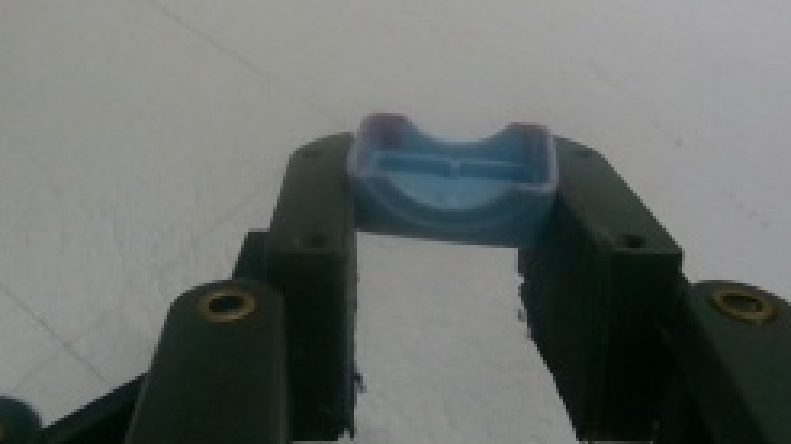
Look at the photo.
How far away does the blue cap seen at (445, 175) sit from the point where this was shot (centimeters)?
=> 9.4 centimeters.
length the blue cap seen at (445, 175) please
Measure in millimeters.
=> 27 millimeters.
